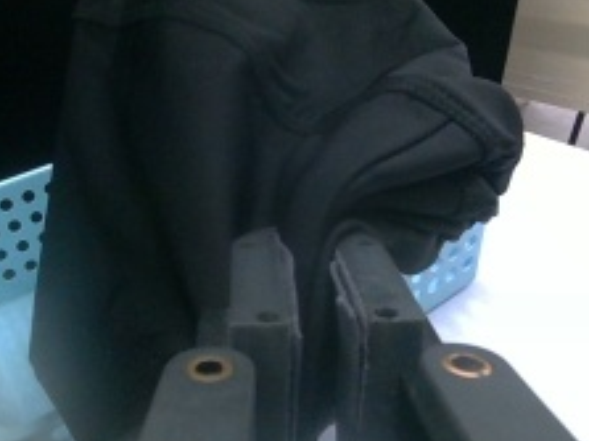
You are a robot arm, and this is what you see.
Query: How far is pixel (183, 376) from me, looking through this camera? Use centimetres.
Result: Its depth is about 6.7 centimetres.
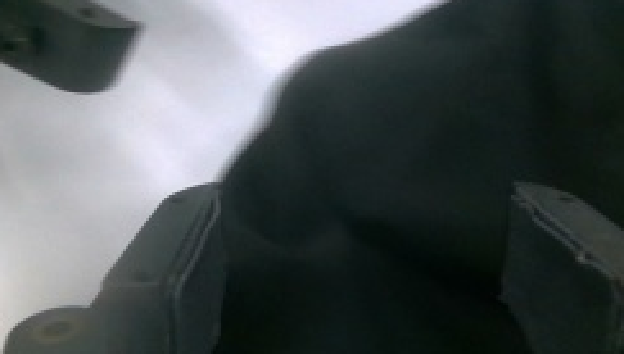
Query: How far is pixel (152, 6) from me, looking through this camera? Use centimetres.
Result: Its depth is about 21.0 centimetres.
